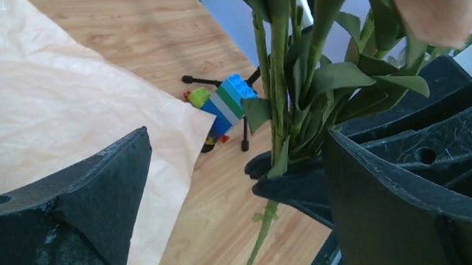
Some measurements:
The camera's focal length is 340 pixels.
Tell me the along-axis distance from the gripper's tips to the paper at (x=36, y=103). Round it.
9 in
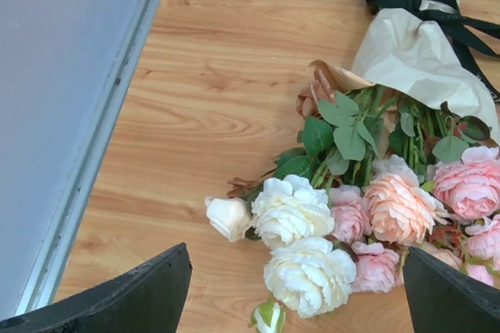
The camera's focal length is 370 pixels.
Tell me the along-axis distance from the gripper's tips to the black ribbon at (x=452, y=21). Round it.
15 in
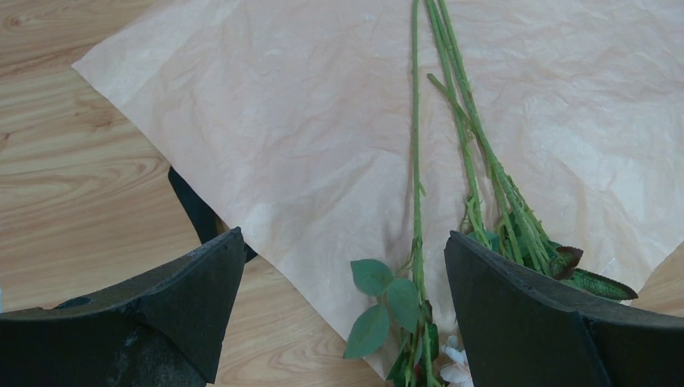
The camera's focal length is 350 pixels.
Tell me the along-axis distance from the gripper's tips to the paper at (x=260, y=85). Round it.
8 in
